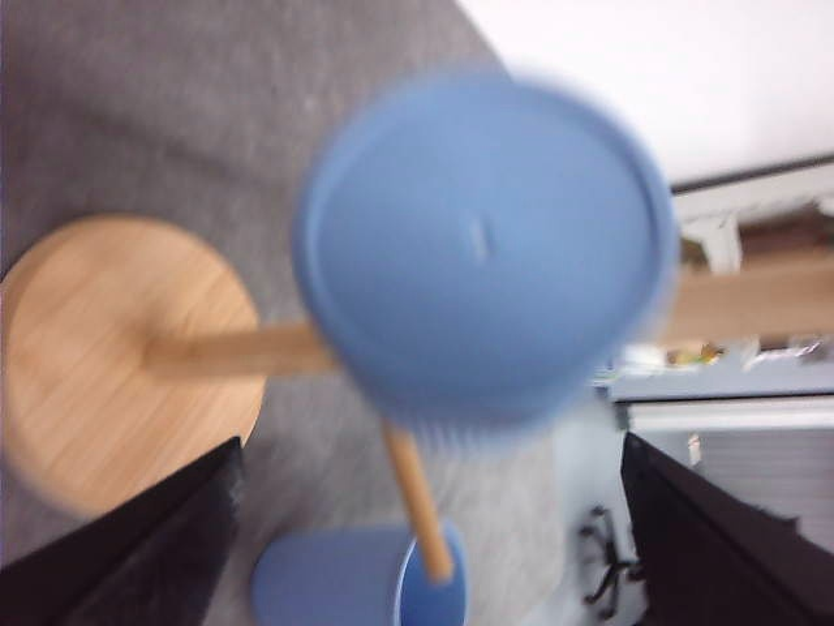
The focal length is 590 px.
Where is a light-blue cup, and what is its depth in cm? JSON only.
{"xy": [355, 577], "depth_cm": 31.7}
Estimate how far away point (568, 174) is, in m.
0.11
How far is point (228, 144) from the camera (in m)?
0.38
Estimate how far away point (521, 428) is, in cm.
9.7
